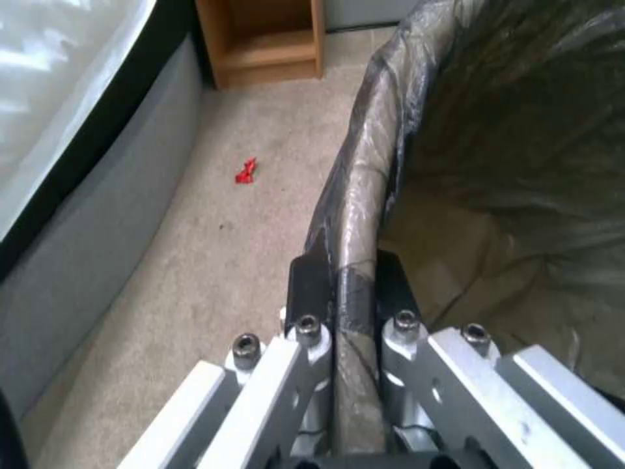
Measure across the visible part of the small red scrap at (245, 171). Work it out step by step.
Real size ≈ 6.2 cm
Opposite edges: (243, 183), (248, 159)
Size in the image = sqrt((248 - 243)^2 + (183 - 159)^2) = 25 px
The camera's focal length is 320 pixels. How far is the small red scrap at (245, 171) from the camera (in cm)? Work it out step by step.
Depth = focal length * real size / size in the image = 320 * 6.2 / 25 = 79.4 cm
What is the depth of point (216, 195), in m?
0.812
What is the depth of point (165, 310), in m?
0.628
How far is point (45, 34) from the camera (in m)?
0.450
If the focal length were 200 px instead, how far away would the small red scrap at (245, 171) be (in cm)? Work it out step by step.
Depth = focal length * real size / size in the image = 200 * 6.2 / 25 = 49.6 cm
